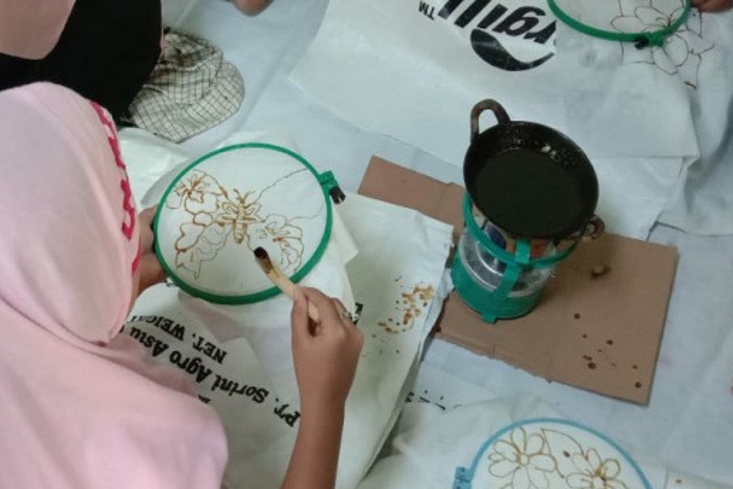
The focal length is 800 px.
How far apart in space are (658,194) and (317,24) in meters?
0.54

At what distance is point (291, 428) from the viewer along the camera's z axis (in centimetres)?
78

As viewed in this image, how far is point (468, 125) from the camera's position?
1078 mm

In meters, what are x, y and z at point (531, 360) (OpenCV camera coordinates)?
(0.19, 0.13, 0.91)

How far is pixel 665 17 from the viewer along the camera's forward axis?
3.65 ft

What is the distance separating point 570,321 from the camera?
94 centimetres

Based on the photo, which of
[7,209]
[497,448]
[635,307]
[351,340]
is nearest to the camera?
[7,209]

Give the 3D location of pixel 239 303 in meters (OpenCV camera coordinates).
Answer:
(-0.13, 0.06, 0.84)

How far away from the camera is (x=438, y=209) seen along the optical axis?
3.34 feet

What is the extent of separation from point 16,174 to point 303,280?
1.48ft

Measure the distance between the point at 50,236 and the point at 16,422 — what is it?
0.11m

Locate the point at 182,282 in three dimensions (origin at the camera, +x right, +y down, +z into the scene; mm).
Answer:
(-195, 40, 847)

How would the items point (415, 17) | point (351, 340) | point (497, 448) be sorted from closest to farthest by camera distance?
point (351, 340)
point (497, 448)
point (415, 17)

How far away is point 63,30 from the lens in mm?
935

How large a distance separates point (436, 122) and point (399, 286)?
278 mm

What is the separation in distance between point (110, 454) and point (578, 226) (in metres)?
0.49

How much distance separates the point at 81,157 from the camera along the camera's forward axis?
471mm

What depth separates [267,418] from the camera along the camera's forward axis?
0.78 m

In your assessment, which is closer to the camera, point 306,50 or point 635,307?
point 635,307

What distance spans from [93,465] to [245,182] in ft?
1.63

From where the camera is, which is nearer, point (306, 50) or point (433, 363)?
point (433, 363)

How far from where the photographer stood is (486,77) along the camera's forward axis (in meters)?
1.09

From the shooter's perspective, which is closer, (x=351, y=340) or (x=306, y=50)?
(x=351, y=340)
